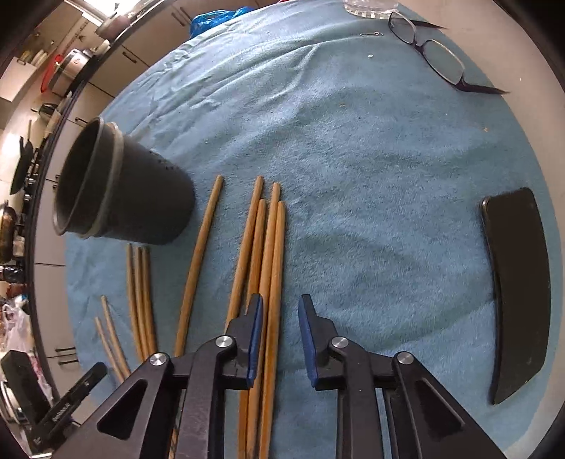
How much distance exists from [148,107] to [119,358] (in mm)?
334

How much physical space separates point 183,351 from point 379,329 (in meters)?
0.151

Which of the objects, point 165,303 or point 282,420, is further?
point 165,303

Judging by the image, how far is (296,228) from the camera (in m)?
0.139

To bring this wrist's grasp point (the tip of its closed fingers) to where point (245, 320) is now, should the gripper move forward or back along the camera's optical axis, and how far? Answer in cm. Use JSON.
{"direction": "back", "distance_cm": 3.2}

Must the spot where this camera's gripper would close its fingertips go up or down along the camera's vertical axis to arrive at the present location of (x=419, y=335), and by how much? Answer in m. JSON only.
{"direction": "down", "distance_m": 0.021}

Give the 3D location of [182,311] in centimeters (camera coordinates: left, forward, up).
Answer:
(7.6, 15.4, -5.4)

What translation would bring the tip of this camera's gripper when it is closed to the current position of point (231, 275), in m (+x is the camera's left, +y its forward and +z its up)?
(0.034, 0.021, 0.014)

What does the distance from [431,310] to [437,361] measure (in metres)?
0.038

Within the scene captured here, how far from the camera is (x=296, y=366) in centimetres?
12.8

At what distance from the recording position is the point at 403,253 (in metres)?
0.116

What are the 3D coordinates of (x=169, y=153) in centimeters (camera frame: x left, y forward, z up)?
(11.2, 18.9, 9.3)

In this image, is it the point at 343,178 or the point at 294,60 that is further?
the point at 294,60

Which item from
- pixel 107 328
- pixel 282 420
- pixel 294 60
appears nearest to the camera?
pixel 282 420

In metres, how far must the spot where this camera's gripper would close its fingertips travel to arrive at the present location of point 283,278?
0.017

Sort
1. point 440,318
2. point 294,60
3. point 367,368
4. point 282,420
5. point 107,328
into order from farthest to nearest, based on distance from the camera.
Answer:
point 107,328 > point 294,60 > point 282,420 > point 440,318 > point 367,368

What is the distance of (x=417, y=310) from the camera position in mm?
109

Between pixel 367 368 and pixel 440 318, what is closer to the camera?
pixel 367 368

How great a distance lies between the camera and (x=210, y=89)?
0.611 ft

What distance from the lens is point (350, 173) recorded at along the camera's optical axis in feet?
0.434

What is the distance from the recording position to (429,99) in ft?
0.379

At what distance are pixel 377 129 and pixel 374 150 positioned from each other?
0.020 metres

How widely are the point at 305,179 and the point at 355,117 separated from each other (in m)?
0.065

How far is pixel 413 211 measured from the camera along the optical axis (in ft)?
0.383

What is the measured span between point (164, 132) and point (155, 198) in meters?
0.126

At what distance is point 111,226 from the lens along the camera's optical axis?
4.23 inches

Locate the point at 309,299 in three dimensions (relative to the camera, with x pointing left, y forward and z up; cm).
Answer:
(-1.7, 11.4, -3.0)
